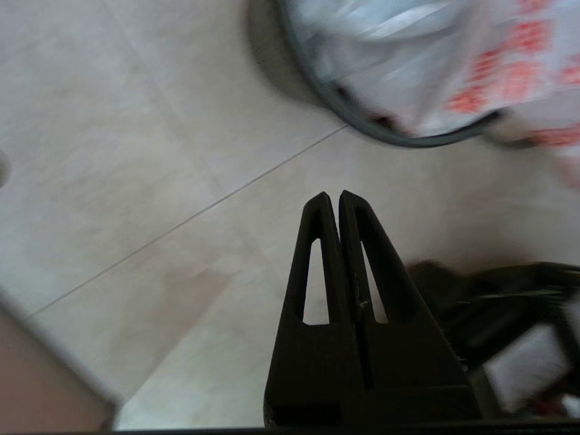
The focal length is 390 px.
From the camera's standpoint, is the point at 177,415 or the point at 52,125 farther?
the point at 177,415

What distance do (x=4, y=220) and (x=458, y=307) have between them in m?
0.600

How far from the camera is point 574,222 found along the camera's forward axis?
748 mm

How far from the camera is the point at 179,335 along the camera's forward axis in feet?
1.977

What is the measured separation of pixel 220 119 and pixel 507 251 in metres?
0.580

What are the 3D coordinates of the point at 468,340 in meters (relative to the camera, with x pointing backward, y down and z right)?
(-0.464, 0.149, 0.216)

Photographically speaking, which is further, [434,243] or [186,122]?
[434,243]

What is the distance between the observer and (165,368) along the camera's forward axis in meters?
0.614

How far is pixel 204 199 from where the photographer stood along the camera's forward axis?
0.551 metres

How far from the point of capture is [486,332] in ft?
1.505

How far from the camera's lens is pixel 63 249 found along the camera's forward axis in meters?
0.527

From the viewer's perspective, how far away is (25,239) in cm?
51.1

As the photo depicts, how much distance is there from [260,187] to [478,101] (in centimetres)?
36.9

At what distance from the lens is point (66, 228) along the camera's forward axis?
0.520 m

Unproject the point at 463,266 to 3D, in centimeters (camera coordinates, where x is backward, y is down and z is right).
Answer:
(-71.3, 9.0, 32.0)

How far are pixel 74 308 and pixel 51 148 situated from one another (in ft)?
0.728

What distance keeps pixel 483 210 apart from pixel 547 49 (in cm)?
51.3

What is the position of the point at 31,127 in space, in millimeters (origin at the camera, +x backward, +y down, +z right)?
(-480, -110, -315)

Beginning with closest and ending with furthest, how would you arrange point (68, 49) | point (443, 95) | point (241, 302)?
1. point (443, 95)
2. point (68, 49)
3. point (241, 302)

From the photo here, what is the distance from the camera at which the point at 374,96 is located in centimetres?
29.1

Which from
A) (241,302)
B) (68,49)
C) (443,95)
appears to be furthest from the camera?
(241,302)

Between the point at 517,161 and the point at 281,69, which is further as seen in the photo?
the point at 517,161

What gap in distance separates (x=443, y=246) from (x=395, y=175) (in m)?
0.170
